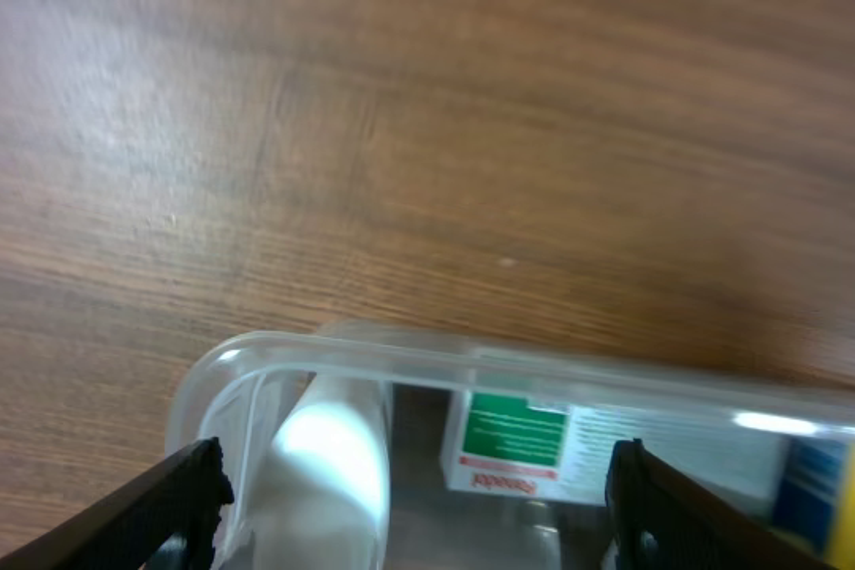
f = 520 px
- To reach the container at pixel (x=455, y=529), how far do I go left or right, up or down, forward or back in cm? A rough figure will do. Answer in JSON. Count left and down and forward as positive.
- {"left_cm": -2, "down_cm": 11, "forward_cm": 7}
